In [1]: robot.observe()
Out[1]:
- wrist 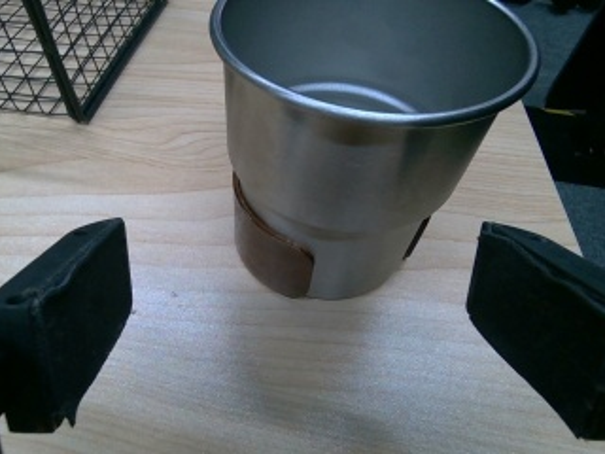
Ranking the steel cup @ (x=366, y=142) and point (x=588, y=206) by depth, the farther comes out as point (x=588, y=206).
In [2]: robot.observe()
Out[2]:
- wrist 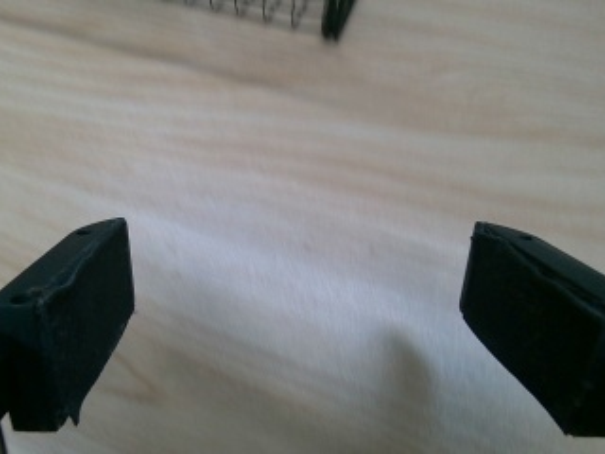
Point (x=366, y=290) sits 124 mm from the camera.
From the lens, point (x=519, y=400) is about 112 mm away.
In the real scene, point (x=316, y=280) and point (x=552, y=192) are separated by 91 mm, point to point.
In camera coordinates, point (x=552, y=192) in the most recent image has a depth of 150 mm.
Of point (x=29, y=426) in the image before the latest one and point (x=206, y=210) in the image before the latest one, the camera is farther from point (x=206, y=210) in the image before the latest one.
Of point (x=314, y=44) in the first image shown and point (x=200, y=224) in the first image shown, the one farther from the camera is point (x=200, y=224) in the first image shown.
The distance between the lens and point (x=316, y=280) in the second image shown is 124 mm.
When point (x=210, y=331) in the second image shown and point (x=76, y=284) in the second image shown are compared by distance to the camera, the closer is point (x=76, y=284) in the second image shown.
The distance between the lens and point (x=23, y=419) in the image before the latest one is 60 mm.
